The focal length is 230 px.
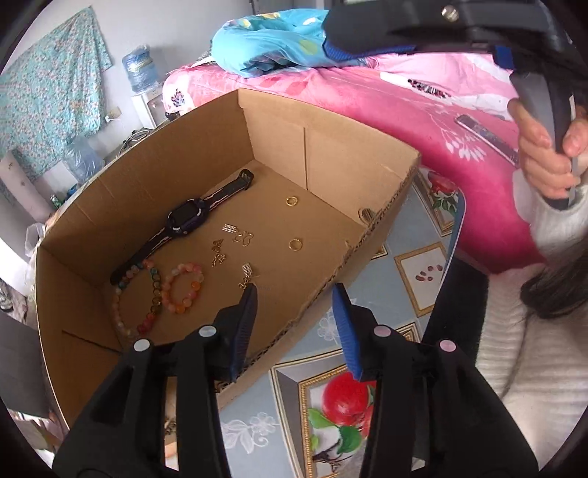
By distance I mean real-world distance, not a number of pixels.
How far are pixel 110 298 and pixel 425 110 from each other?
0.610 metres

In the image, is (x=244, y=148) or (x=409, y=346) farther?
(x=244, y=148)

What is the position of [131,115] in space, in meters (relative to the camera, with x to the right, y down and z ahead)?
(-1.503, -1.082, 1.428)

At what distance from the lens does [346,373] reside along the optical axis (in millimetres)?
170

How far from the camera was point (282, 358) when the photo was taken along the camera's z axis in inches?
7.16

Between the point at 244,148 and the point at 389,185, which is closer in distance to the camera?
the point at 389,185

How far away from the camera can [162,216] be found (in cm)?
25.5

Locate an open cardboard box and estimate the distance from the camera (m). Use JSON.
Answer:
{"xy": [206, 146], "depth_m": 0.254}

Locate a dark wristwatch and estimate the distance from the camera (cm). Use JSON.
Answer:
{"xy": [183, 217], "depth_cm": 25.6}

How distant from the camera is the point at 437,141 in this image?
0.308m

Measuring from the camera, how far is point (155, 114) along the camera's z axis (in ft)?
4.877

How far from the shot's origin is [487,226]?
0.294 m

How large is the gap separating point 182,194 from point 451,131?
446 mm

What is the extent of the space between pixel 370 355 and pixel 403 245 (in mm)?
192

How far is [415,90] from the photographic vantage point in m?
0.424

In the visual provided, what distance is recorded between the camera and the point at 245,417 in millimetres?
153

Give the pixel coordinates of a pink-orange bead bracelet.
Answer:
(183, 290)

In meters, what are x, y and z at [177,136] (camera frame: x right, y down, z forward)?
(-0.137, -0.113, 0.218)

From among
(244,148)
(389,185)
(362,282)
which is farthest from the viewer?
(244,148)

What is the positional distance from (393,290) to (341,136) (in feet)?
0.511

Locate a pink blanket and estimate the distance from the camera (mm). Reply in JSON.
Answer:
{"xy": [404, 107], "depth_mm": 350}

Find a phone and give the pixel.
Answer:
(484, 134)

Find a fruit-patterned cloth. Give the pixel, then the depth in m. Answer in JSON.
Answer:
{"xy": [415, 272], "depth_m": 0.214}
